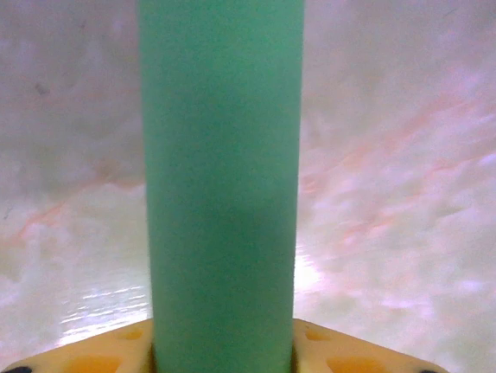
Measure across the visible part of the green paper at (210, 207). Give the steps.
Physical span ≈ 2.6 cm
Edges: (148, 207), (295, 207)
Apparent span = 295 − 148 = 147 px
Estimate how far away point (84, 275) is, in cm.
15.2
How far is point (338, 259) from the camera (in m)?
0.184
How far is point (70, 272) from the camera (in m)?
0.151
